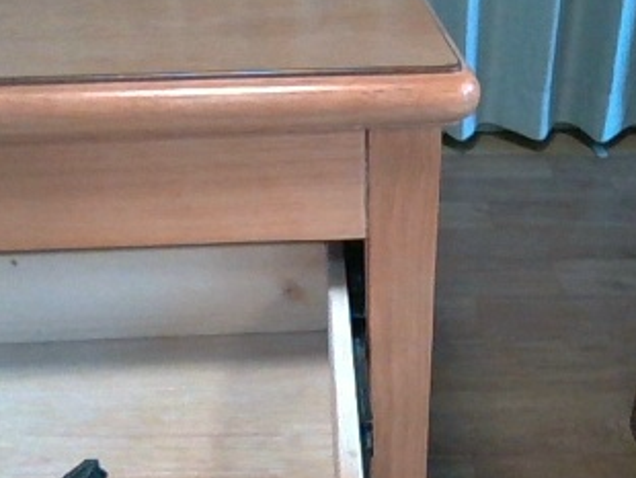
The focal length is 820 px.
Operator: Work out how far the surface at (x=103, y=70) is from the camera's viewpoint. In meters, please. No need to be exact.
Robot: 0.40 m
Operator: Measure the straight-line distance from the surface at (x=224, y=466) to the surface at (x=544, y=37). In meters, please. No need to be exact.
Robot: 1.33 m
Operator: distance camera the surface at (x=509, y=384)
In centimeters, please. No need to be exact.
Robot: 97 cm
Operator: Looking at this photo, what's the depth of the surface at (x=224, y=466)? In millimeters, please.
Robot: 436 mm
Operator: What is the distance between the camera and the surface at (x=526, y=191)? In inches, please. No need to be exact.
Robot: 58 in
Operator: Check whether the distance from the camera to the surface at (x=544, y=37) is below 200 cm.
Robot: yes
